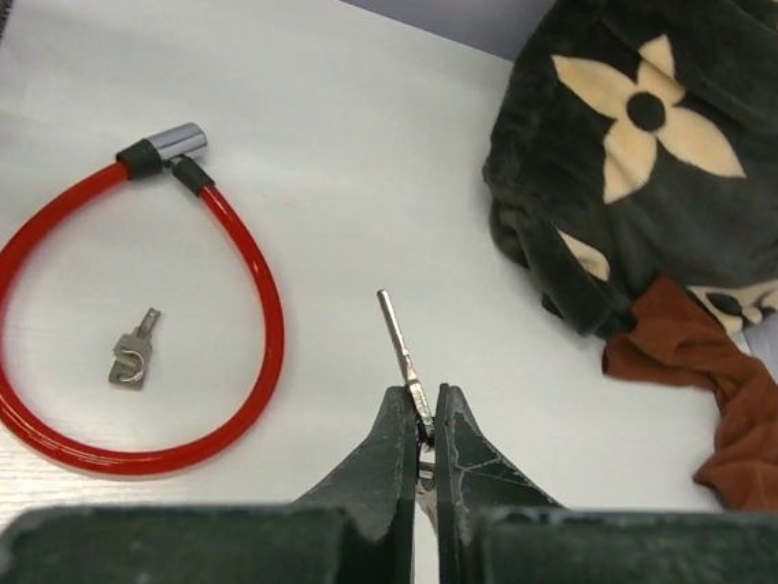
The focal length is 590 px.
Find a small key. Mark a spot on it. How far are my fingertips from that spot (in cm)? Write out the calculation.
Where the fingertips would meet: pixel (429, 397), depth ≈ 15.0 cm
Small key: pixel (133, 348), depth ≈ 35.0 cm
Forward = object depth − fingertip depth = 35.0 − 15.0 = 20.0 cm
Right of the fingertips ≈ -17.8 cm
Down from the fingertips ≈ -0.6 cm
Distance = √(forward² + right² + down²) = √(20.0² + (-17.8)² + (-0.6)²) = 26.8 cm
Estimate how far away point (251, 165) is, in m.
0.46
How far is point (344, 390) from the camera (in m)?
0.40
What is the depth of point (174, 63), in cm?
47.2
